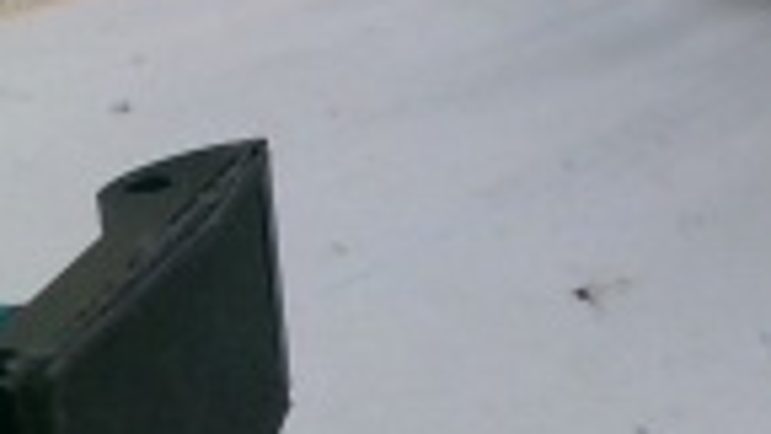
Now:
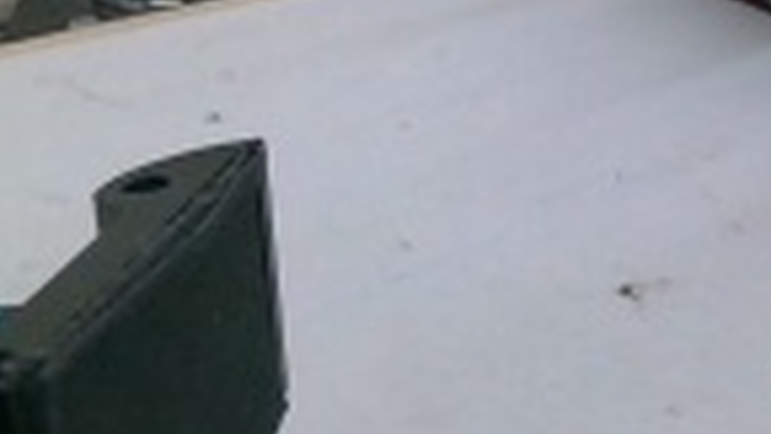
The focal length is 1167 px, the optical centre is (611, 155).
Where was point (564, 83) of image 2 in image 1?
[503, 61]
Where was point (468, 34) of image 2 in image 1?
[397, 9]
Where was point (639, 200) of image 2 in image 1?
[591, 191]
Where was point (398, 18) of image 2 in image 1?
out of view
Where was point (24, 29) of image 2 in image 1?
out of view
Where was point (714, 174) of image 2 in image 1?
[668, 159]
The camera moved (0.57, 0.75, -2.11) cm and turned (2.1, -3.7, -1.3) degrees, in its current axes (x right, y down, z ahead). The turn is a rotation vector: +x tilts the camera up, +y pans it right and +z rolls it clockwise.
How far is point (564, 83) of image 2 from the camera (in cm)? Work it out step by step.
Same point in image 1: (503, 61)
Lens distortion: small
With the camera's turn undone = (503, 61) rotated by (-2.1, 3.7, 1.3) degrees = (580, 103)
Disparity in y = 103 - 83 = 20 px
Pixels from centre = 103 - 155 = -52 px
Depth = (focal length * move down - pixels from centre * move ahead) / disparity = (1167 * 0.75 - (-52) * (-2.11)) / 20 = (875.25 - 109.72) / 20 = 765.53 / 20 = 38.3 cm
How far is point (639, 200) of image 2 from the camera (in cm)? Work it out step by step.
Same point in image 1: (591, 191)
Lens distortion: small
With the camera's turn undone = (591, 191) rotated by (-2.1, 3.7, 1.3) degrees = (665, 234)
Disparity in y = 234 - 200 = 34 px
Pixels from centre = 234 - 155 = 79 px
Depth = (focal length * move down - pixels from centre * move ahead) / disparity = (1167 * 0.75 - 79 * (-2.11)) / 34 = (875.25 - (-166.69)) / 34 = 1041.94 / 34 = 30.6 cm
